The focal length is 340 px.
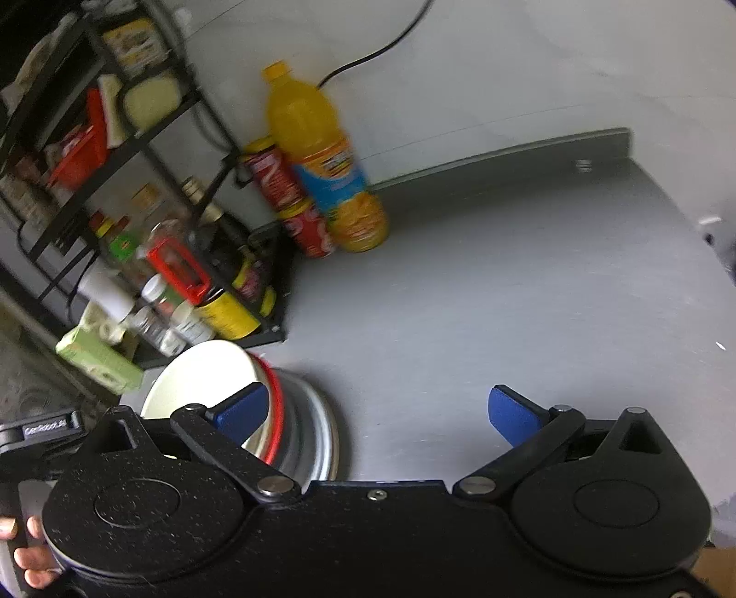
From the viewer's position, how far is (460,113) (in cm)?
39.1

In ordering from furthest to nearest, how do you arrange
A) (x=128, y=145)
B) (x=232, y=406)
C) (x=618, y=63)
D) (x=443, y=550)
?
(x=618, y=63)
(x=128, y=145)
(x=232, y=406)
(x=443, y=550)

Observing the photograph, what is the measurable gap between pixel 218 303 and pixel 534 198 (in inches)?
17.04

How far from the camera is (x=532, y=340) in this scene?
0.307m

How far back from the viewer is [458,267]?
397 mm

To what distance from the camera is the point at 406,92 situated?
1.219ft

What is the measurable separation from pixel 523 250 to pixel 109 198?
662 millimetres

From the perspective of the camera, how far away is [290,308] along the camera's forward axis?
0.463 metres

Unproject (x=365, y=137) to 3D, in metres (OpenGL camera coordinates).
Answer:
(-0.020, 0.229, -0.425)

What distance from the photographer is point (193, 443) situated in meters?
0.069

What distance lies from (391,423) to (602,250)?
0.304 meters

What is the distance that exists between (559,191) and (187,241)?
467mm

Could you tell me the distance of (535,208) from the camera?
40.8 cm

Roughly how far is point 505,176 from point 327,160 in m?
0.257

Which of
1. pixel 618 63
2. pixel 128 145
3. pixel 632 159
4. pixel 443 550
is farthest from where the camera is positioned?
pixel 632 159

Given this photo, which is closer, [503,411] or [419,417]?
[503,411]

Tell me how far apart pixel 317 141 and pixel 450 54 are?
0.650 feet

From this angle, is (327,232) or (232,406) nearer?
(232,406)

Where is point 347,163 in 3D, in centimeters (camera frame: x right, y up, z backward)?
(-3.8, 16.8, -37.9)

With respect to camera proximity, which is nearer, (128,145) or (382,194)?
(128,145)

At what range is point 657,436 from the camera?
6.4cm

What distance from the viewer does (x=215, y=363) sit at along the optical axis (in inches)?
10.76

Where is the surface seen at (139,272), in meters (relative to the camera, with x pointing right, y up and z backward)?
(-0.358, 0.049, -0.414)
